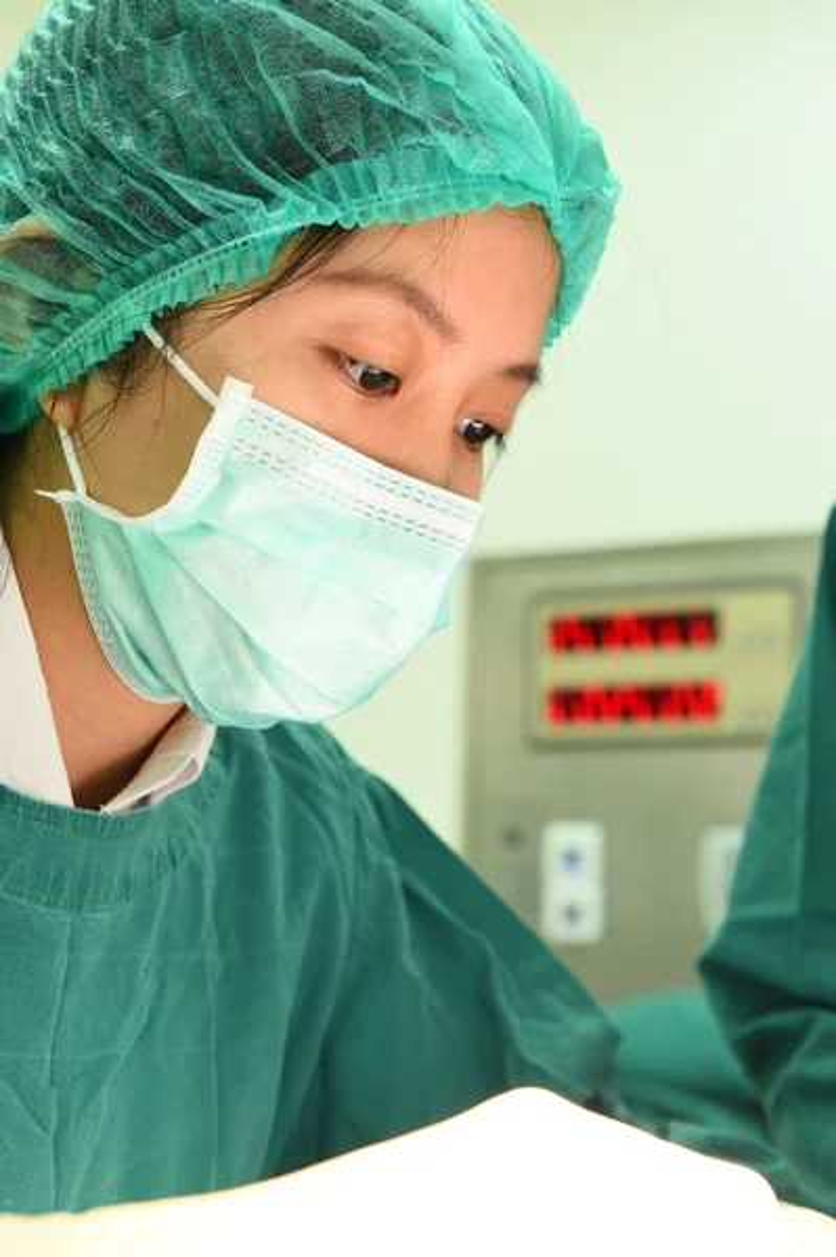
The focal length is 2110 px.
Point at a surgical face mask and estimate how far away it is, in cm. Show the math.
Location: (269, 570)
Edge pixels: (80, 583), (462, 558)
Size in pixels = √((462 − 80)² + (583 − 558)²) = 383 px
Real size ≈ 14.4 cm
Distance from the camera = focal length × real size ÷ size in pixels = 2110 × 14.4 ÷ 383 = 79.3 cm
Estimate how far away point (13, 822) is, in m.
0.79
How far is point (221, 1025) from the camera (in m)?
0.86
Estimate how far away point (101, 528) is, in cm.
79.4
